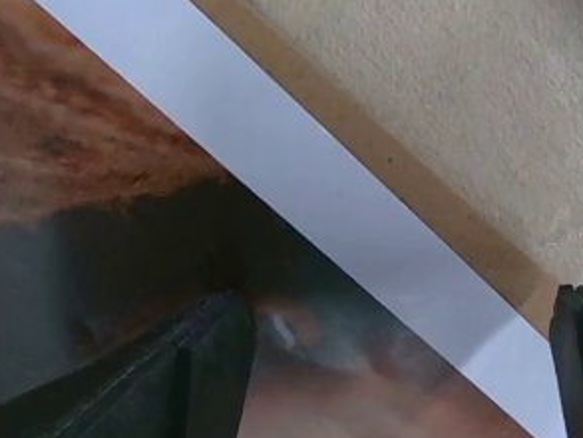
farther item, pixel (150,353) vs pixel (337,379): pixel (337,379)
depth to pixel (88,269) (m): 0.153
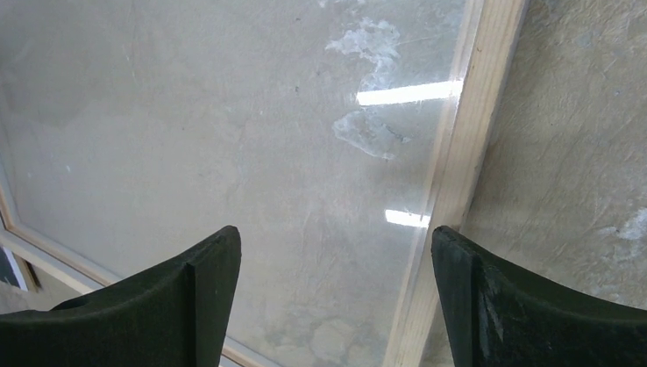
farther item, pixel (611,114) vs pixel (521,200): pixel (521,200)
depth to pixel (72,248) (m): 0.365
